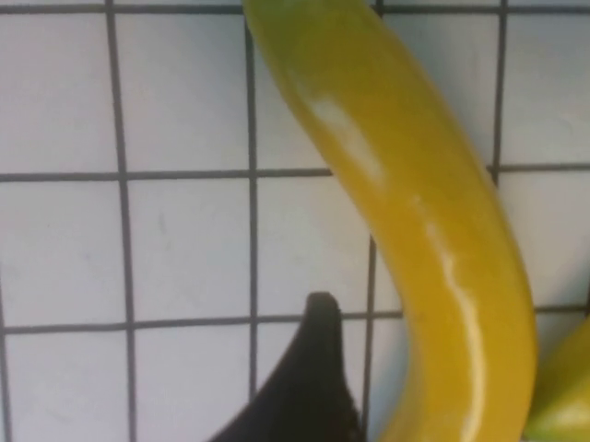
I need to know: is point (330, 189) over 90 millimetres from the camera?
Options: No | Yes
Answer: Yes
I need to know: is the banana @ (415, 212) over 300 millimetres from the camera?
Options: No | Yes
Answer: No
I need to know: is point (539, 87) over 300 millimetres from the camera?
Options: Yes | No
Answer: No
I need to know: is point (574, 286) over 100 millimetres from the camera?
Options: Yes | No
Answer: Yes
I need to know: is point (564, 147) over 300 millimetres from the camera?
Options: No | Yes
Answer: No
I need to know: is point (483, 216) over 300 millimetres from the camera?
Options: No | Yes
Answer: No
